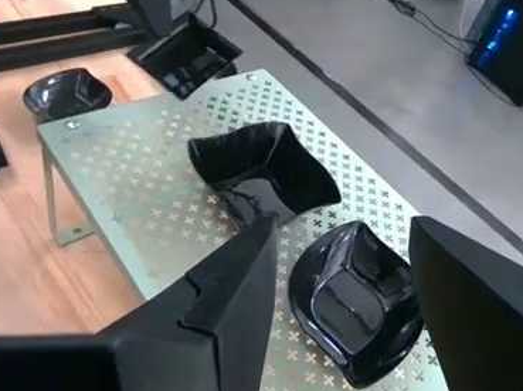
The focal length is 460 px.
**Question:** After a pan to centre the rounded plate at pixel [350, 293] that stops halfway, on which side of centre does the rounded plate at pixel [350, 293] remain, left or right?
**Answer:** Right

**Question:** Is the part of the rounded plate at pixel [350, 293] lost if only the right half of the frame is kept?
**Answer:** No

